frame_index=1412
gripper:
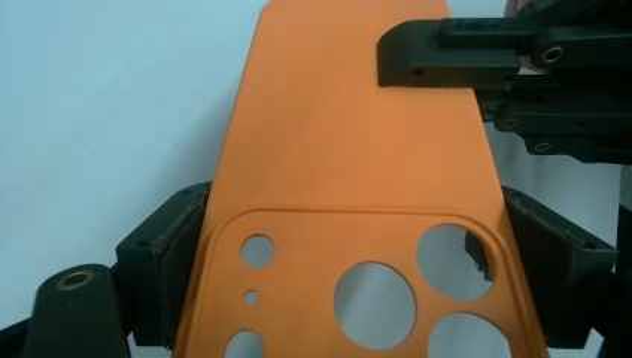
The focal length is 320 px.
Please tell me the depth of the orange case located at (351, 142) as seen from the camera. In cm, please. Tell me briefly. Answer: It's 8.2 cm away.
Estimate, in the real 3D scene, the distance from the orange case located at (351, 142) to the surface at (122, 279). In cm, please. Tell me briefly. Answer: I get 5.8 cm.
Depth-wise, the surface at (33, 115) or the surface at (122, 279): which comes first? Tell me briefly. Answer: The closer one is the surface at (122, 279).
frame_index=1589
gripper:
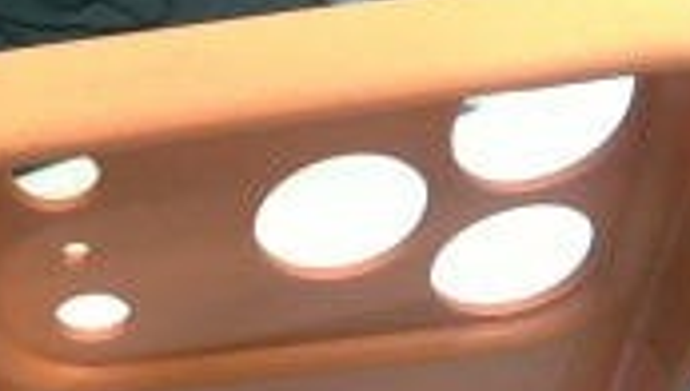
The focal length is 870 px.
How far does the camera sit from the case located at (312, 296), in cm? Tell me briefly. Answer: The camera is 8.6 cm from the case located at (312, 296).
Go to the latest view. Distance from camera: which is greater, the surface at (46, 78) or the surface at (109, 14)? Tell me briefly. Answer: Farther: the surface at (109, 14)
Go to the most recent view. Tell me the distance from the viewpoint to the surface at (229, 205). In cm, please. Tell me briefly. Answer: Looks like 7.7 cm.
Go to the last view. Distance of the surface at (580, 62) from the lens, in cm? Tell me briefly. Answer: Somewhere near 6.6 cm.
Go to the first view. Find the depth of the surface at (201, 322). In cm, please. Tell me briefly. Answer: Close to 6.5 cm.
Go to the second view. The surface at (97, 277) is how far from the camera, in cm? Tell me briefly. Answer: Looks like 8.0 cm.
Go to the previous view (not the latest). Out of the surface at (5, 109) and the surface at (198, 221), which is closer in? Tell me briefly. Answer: The surface at (198, 221).
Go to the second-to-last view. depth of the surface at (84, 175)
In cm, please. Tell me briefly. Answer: 17.3 cm, roughly.
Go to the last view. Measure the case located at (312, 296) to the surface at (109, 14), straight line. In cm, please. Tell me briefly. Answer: Straight line: 175.3 cm.
